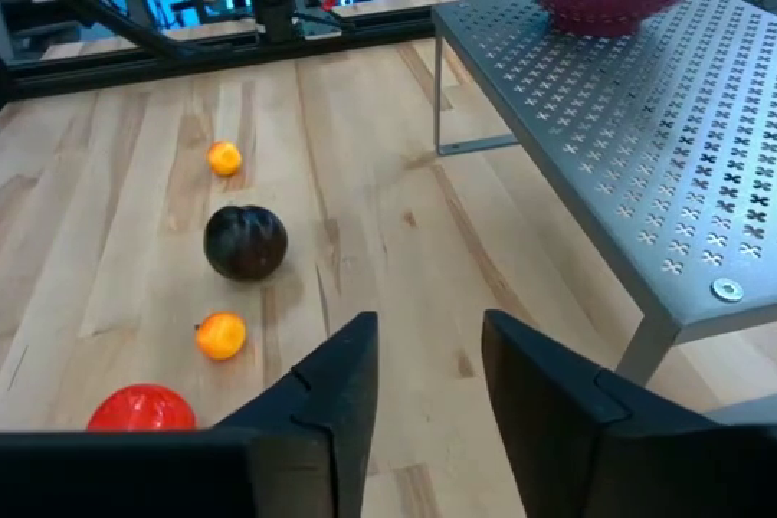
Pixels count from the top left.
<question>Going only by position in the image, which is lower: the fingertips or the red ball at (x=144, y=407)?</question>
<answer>The red ball at (x=144, y=407)</answer>
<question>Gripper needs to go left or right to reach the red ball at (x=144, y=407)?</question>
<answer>Left</answer>
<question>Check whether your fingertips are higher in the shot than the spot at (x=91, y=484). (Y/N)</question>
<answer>Y</answer>
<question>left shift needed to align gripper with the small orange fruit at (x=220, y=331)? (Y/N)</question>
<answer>Y</answer>
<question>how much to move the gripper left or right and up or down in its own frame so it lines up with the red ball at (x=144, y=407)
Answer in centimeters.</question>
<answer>14.5cm left and 10.6cm down</answer>
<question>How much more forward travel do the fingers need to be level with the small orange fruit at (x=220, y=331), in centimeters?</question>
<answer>17.0cm</answer>
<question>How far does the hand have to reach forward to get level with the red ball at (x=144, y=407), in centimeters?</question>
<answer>10.7cm</answer>
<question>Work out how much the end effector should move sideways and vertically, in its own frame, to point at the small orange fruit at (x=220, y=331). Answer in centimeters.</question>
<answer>12.4cm left and 9.5cm down</answer>
